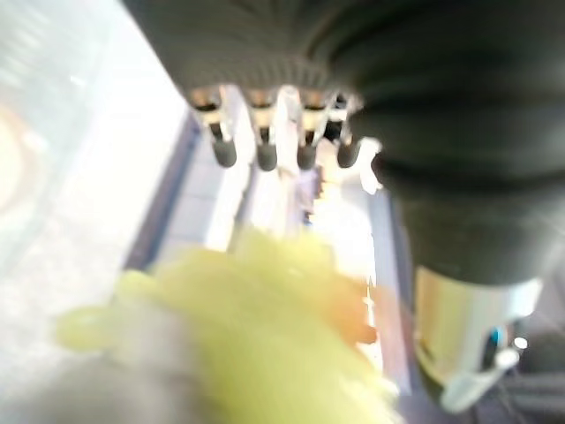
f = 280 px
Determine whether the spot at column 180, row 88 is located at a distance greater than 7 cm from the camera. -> Yes
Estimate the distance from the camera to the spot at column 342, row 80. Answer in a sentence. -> The spot at column 342, row 80 sits about 9.6 cm away.
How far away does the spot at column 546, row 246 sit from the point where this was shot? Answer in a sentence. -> It's 9.6 cm away.
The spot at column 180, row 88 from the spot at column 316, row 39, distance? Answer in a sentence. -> The distance is about 9.4 cm.
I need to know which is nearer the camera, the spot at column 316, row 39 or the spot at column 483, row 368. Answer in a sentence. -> I'd say the spot at column 316, row 39.
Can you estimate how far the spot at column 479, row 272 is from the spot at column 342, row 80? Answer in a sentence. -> My estimate is 8.9 cm.
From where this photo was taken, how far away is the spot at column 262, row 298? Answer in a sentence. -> It's about 9.3 cm away.
